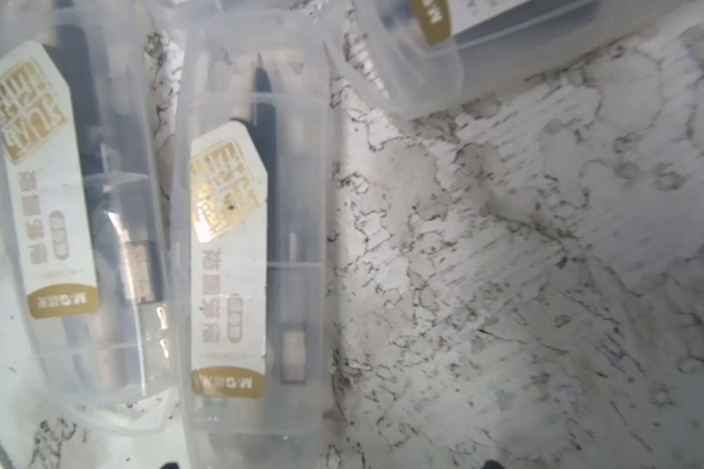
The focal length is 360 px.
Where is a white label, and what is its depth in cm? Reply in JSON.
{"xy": [30, 87], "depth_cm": 10.2}
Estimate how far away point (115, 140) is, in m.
0.106
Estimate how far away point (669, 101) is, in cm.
11.3
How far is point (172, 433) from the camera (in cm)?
12.4
